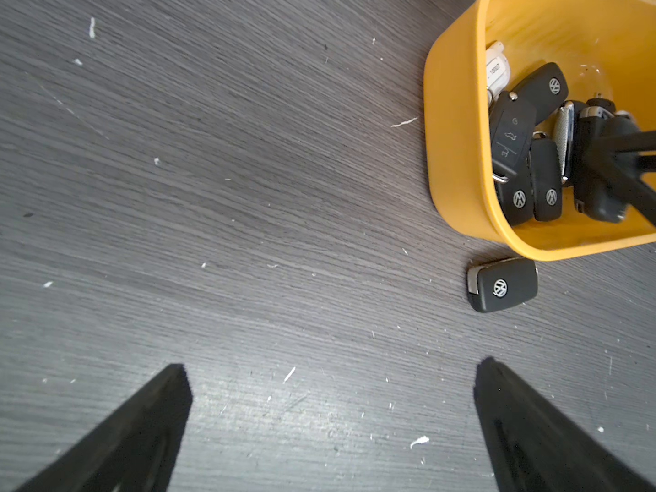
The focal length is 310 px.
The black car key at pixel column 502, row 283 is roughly 3.5 cm across.
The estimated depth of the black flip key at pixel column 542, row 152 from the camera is 24.7 cm.
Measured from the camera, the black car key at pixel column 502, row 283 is 22.9 cm away.
